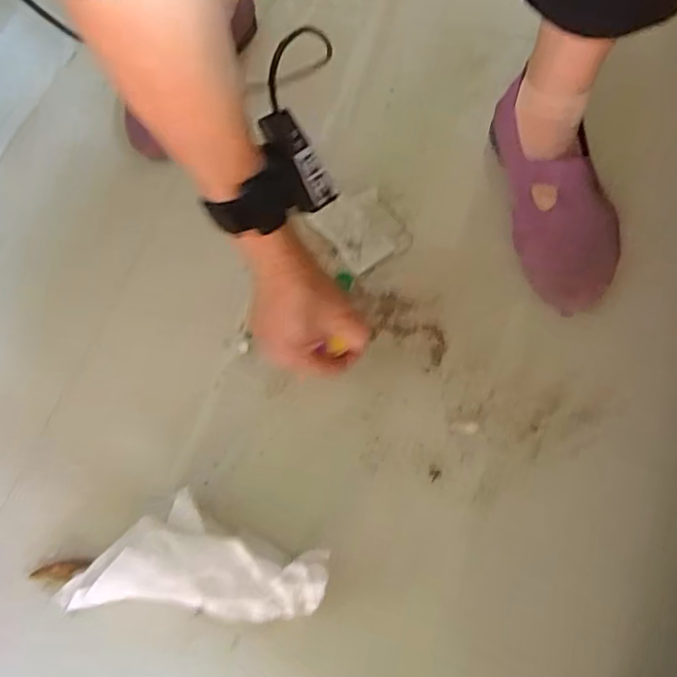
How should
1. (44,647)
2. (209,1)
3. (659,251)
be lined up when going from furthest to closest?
(659,251)
(44,647)
(209,1)

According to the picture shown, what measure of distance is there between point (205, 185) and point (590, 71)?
0.319 m

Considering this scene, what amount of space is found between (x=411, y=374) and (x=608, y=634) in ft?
0.796

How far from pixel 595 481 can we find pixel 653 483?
0.045 m

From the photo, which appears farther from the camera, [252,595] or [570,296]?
[570,296]

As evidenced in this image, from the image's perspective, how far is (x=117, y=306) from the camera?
0.533 m

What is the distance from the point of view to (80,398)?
0.496 meters

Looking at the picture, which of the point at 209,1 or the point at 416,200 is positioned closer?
the point at 209,1

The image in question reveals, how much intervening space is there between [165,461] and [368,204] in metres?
0.299

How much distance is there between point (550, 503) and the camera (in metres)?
0.511

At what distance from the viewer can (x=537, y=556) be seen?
0.495m

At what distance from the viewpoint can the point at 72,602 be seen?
41.6 centimetres

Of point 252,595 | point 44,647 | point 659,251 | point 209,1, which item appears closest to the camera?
point 209,1

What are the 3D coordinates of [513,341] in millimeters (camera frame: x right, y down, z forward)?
(152, 3, 507)

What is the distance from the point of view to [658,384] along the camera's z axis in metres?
0.501

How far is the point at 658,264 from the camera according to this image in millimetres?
526

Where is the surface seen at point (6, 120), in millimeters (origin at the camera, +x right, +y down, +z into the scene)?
(-342, -224, 602)

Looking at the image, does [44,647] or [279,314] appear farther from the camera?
[44,647]

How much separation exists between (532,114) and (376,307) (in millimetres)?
208

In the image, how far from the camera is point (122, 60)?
0.295 metres

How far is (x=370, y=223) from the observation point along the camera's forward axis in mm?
554

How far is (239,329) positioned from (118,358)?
10.9cm

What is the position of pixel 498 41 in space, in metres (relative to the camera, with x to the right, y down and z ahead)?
(0.408, -0.760, 1.493)
